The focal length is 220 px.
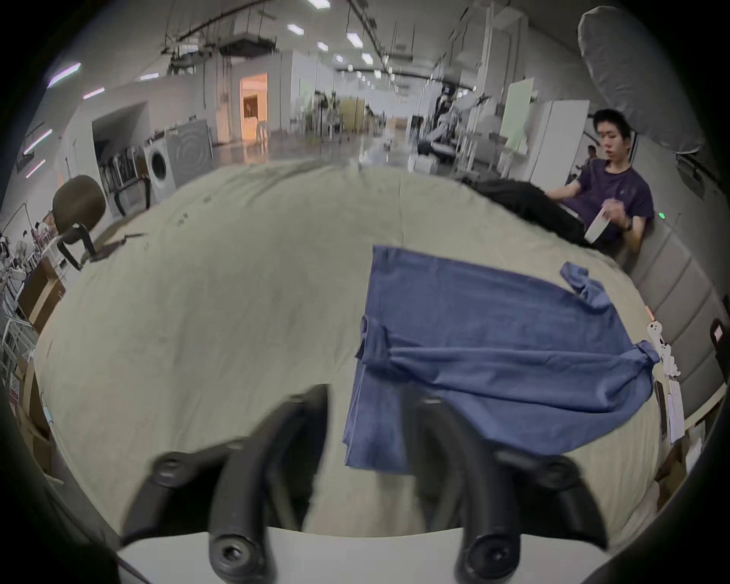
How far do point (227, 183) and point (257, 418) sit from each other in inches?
18.50

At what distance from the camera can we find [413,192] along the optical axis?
394mm

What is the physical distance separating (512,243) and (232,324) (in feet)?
1.422

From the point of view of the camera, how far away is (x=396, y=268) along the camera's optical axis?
23.6 centimetres

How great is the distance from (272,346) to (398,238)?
0.205 m

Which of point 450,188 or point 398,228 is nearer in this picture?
point 398,228

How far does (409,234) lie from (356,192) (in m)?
0.146

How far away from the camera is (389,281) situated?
8.82 inches

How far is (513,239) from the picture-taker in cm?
33.8

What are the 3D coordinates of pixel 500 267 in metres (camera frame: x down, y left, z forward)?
(-0.038, -0.196, 0.275)

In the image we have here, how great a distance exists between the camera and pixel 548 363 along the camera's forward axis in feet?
0.519

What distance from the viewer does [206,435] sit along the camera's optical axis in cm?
12.0

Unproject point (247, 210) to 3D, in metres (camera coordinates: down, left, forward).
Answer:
(-0.136, 0.194, 0.306)

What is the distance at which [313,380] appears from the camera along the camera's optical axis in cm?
16.0

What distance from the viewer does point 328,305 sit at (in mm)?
206

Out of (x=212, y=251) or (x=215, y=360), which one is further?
(x=212, y=251)

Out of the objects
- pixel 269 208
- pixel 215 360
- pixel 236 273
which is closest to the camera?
pixel 215 360

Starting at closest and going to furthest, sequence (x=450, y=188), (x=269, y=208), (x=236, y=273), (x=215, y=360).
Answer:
(x=215, y=360)
(x=236, y=273)
(x=269, y=208)
(x=450, y=188)

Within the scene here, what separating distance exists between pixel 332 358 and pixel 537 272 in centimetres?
34.2

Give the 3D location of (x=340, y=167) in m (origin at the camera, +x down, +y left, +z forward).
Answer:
(-0.295, 0.060, 0.452)

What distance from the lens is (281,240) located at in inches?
10.31

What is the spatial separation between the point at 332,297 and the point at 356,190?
24.8 cm

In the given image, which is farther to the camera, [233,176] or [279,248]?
[233,176]
